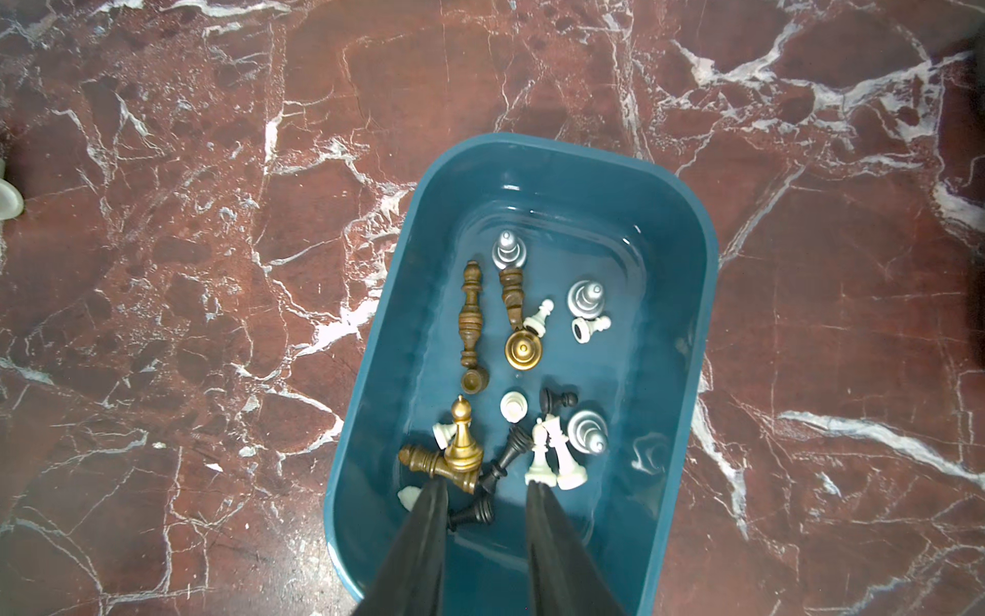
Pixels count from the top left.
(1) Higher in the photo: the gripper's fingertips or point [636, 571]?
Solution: the gripper's fingertips
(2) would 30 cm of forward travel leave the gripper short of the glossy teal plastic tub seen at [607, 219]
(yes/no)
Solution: no
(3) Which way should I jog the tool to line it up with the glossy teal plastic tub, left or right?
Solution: right
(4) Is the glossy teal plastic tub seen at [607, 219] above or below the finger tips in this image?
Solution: above
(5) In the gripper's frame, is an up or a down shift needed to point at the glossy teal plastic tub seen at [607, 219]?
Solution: up
